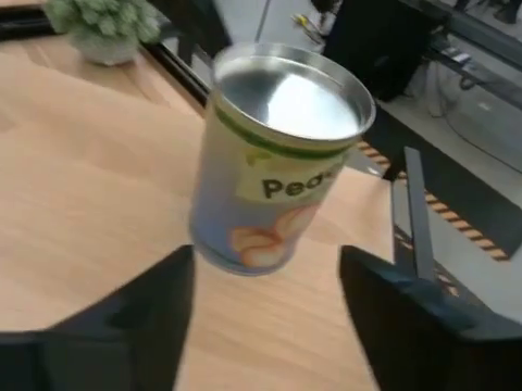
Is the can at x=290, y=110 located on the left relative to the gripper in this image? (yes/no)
No

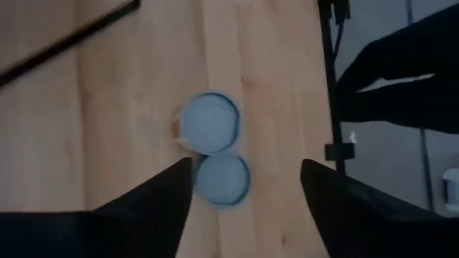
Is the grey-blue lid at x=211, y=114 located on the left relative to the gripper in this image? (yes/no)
Yes

